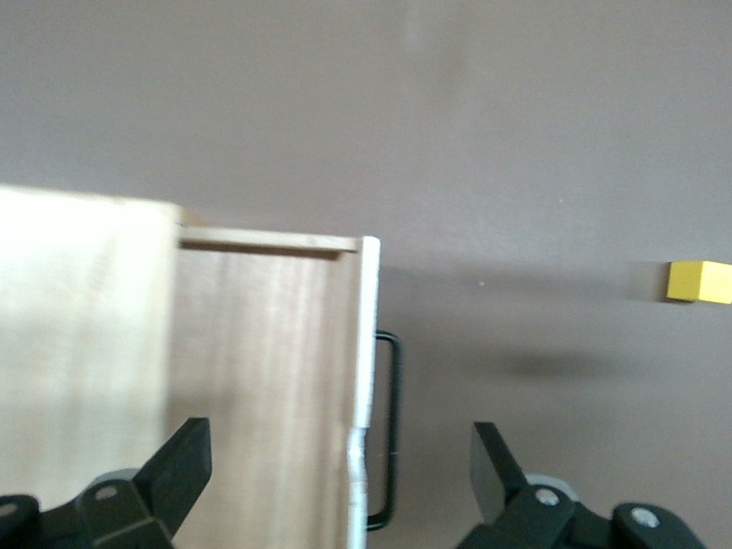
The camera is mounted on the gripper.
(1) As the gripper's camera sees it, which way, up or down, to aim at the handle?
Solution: down
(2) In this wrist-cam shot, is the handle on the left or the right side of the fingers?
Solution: right
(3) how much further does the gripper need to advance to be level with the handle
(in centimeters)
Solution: 33.3
